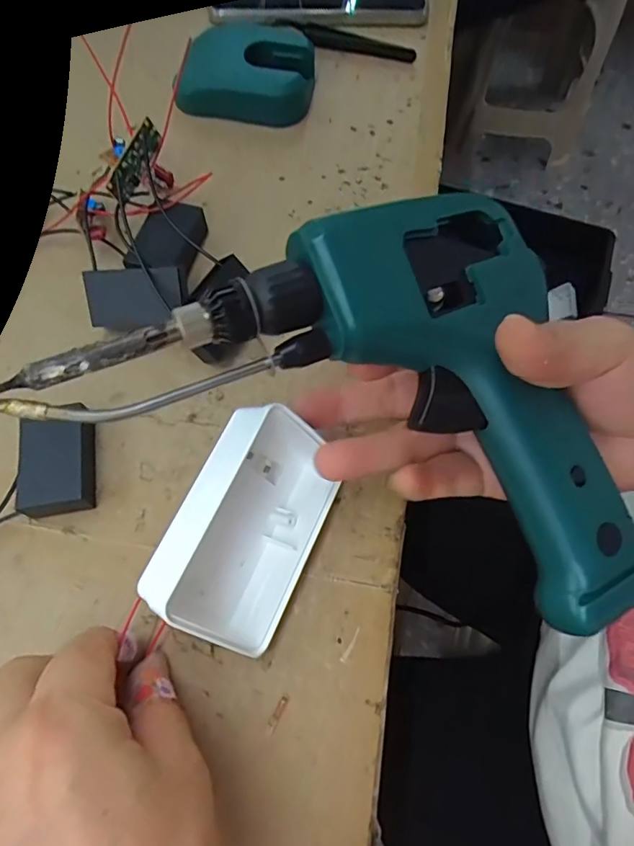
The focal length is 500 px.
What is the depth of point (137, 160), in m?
0.259
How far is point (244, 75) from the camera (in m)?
0.316
